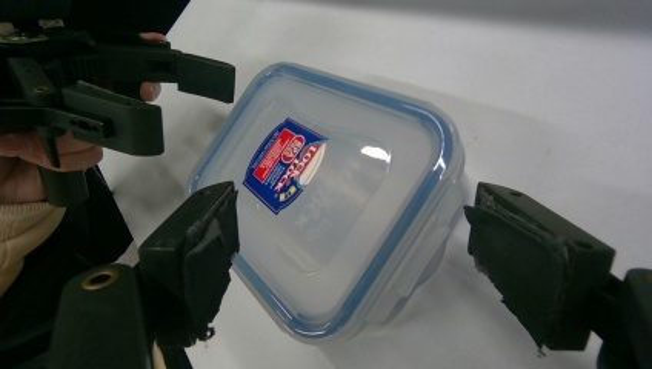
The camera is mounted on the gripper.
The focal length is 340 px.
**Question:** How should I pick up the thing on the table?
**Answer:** Grip it gently by opposite sides

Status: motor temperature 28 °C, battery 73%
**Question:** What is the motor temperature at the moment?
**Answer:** 28 °C

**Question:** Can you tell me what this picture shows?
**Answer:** A clear plastic food container with a blue-edged lid sits on a white surface between open black gripper jaws, with another black gripper held by a hand at the left.

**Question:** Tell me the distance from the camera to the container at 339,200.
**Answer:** 11.9 cm

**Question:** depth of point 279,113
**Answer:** 15.7 cm

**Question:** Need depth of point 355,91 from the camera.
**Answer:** 13.5 cm

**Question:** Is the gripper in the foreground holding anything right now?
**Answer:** No, its jaws are open

